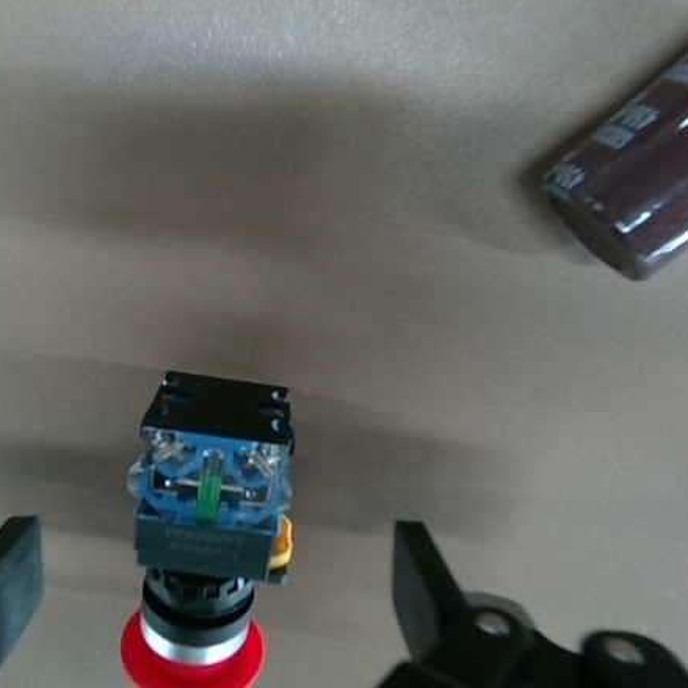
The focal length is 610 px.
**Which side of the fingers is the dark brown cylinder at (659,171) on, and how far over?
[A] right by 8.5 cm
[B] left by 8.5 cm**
[A] right by 8.5 cm

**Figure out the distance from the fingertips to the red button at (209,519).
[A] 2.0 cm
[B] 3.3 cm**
[B] 3.3 cm

